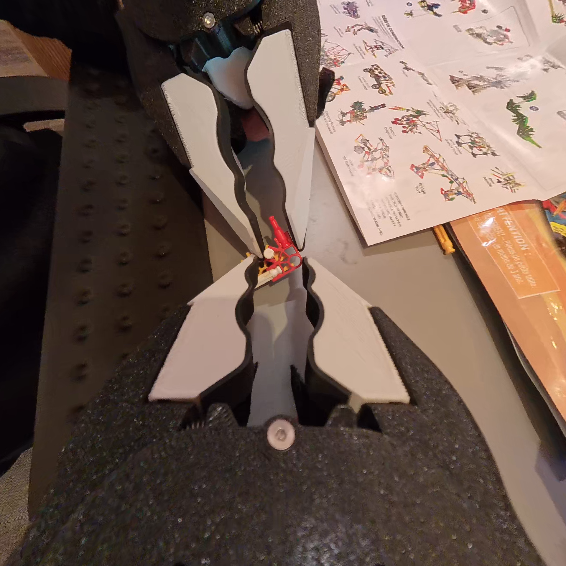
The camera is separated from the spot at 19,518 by 28 in.
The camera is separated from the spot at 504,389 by 6 in.
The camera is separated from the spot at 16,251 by 7 in.
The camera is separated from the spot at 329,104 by 9 in.
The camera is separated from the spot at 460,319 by 6 in.
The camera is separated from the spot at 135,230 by 6 in.
